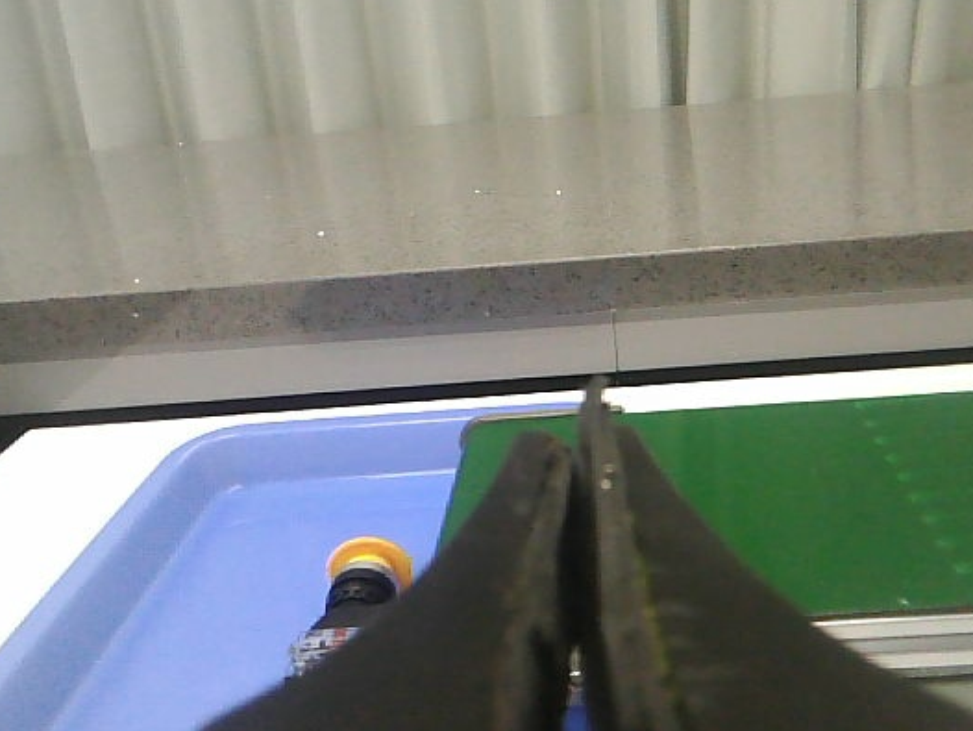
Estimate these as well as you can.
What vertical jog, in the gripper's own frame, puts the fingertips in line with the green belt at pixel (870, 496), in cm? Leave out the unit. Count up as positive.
-13
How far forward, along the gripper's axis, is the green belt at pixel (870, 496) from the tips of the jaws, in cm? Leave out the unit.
21
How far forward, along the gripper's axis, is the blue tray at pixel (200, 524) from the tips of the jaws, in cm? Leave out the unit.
32
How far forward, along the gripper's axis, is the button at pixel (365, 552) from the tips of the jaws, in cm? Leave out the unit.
24
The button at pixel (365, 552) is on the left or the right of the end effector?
left
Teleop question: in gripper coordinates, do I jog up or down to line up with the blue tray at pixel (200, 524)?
down
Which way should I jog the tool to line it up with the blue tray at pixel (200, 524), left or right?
left
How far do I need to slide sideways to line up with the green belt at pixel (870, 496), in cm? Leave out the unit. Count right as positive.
+12
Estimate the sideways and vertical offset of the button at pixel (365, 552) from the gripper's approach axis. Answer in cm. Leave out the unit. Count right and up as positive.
-9, -18
